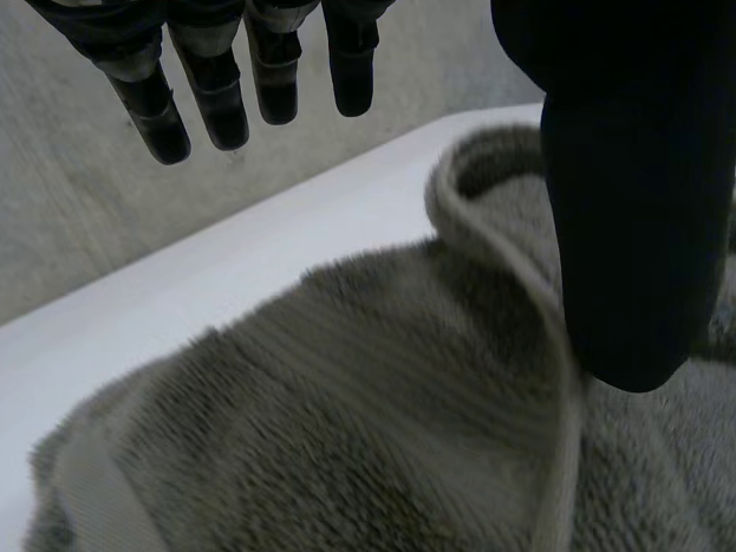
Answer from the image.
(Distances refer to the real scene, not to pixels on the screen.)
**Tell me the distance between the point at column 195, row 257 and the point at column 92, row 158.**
0.167 m or so.

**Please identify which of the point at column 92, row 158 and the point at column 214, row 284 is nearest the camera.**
The point at column 214, row 284 sits closer.

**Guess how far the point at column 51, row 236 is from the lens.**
That's 0.522 m.

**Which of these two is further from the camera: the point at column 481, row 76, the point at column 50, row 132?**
The point at column 481, row 76 lies farther out.

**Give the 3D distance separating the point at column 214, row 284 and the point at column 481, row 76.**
Somewhere around 0.745 m.

